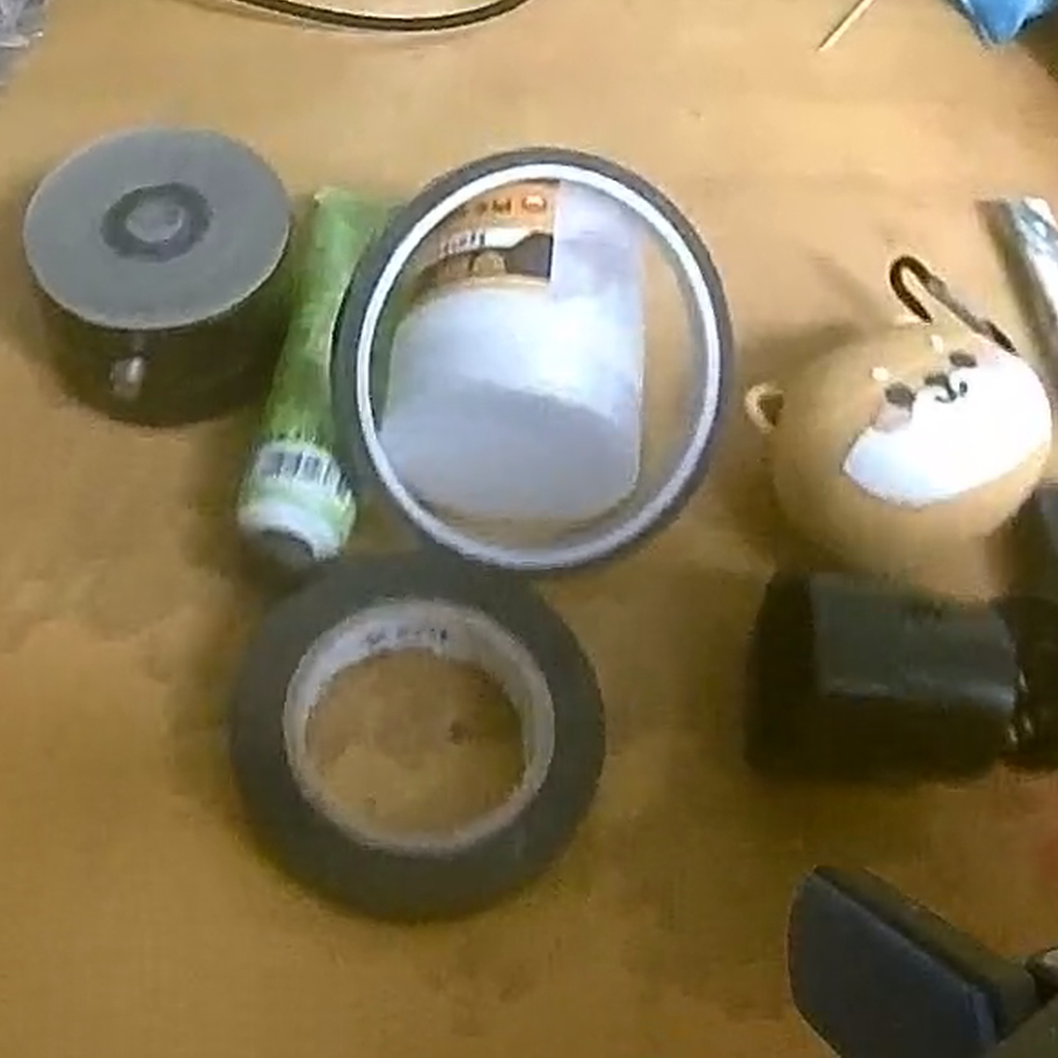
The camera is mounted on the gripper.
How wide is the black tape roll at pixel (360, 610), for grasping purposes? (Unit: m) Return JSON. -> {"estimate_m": 0.073}
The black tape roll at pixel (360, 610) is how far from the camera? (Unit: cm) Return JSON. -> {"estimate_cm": 27.0}
